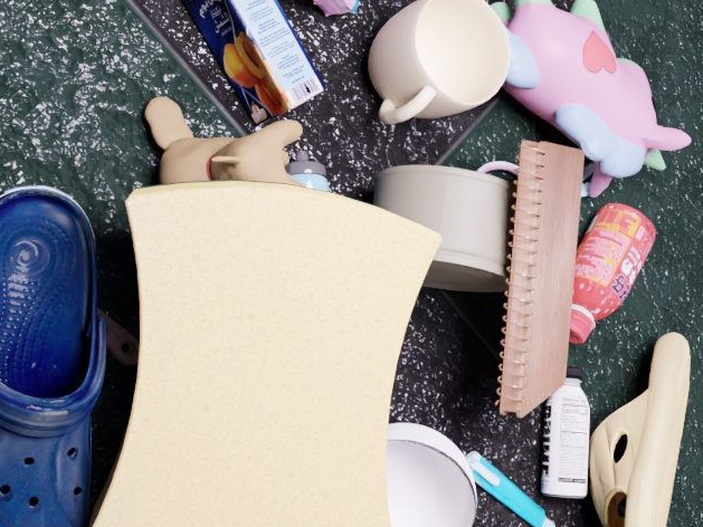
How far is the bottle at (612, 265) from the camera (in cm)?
96.2
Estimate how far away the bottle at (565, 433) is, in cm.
92.6
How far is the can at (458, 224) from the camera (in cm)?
83.0
